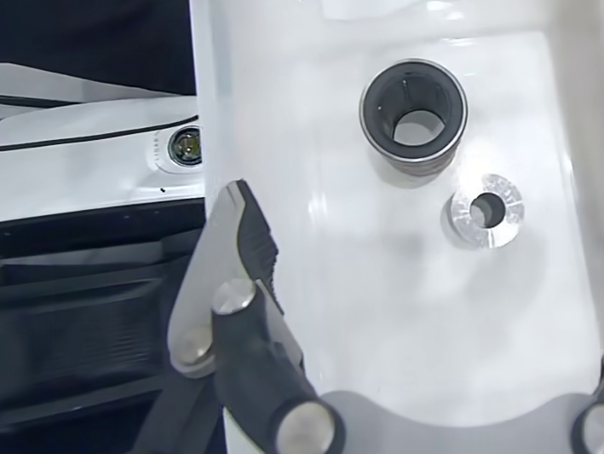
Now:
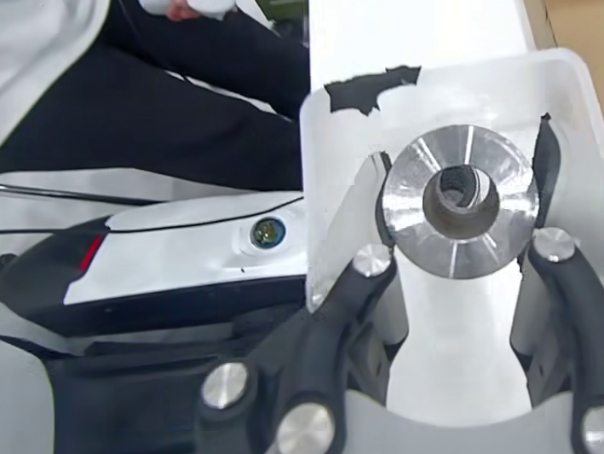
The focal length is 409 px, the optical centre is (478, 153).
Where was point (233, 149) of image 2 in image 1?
[139, 40]
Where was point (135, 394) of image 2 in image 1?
[54, 324]
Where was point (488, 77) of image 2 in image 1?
out of view
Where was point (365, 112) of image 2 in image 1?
out of view
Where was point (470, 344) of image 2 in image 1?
[442, 303]
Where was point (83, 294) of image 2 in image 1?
out of view
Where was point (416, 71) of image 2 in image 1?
out of view
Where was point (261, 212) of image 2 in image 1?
[181, 122]
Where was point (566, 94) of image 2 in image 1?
out of view
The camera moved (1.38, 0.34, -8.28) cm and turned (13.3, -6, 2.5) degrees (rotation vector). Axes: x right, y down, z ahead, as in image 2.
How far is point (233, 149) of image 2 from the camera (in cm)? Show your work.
In image 1: (139, 40)
Lens distortion: too large to triangulate
Depth ≈ 61.4 cm
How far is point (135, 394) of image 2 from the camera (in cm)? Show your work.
In image 1: (54, 324)
Lens distortion: too large to triangulate
Depth ≈ 53.8 cm
